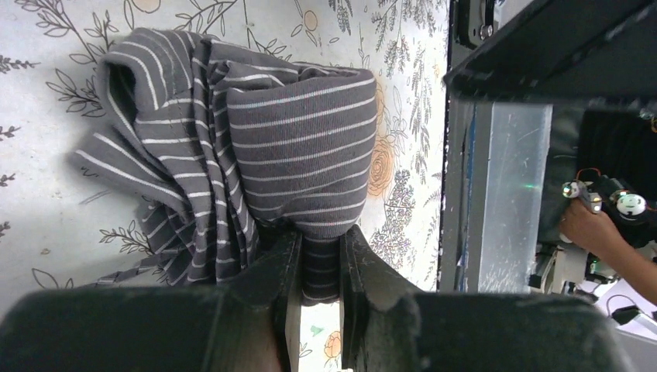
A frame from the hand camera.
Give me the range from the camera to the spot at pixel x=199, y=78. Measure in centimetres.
About 11 centimetres
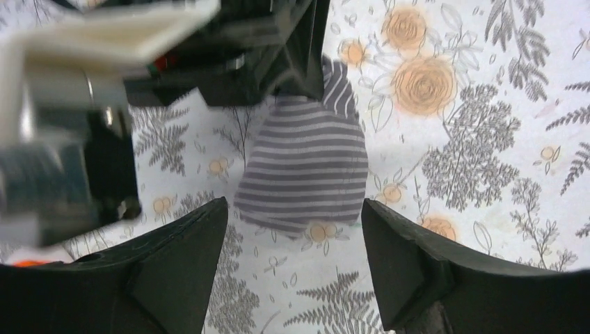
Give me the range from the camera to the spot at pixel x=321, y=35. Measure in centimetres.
About 17 centimetres
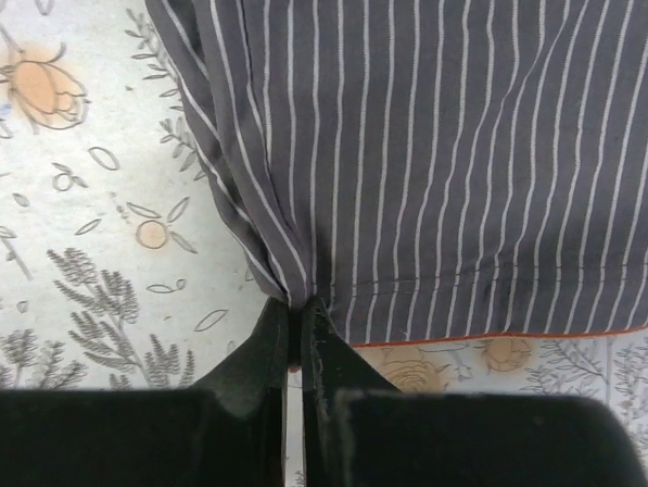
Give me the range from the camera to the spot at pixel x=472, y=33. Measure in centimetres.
About 13 centimetres
